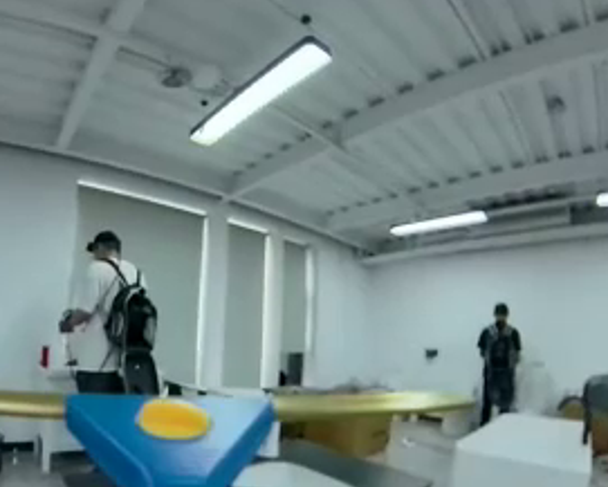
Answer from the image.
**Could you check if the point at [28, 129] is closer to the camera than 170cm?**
no

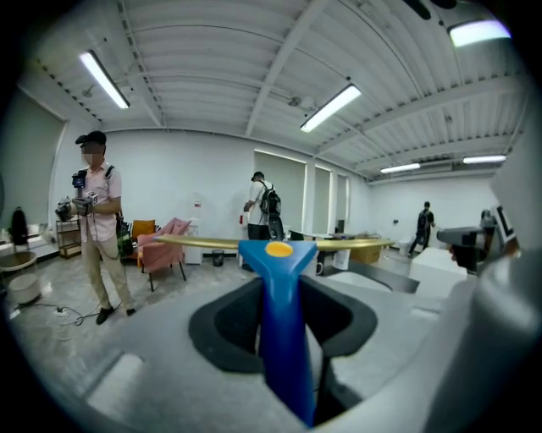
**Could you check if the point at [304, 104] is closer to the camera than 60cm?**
no

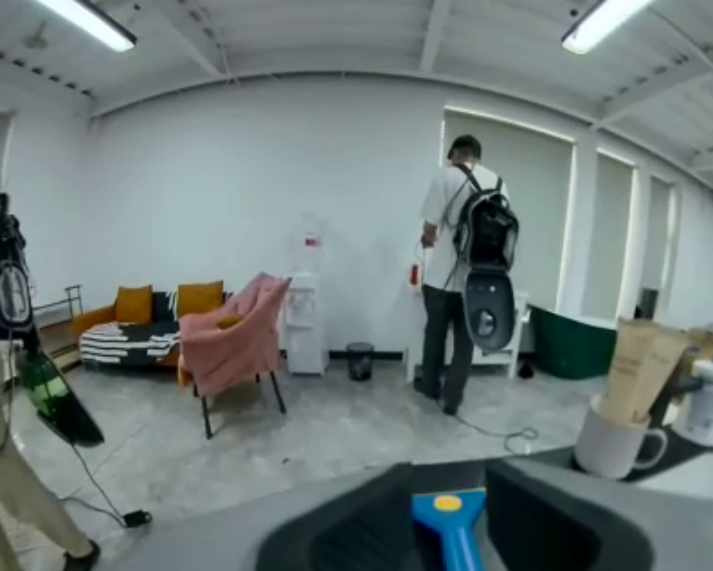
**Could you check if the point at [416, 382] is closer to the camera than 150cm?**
no

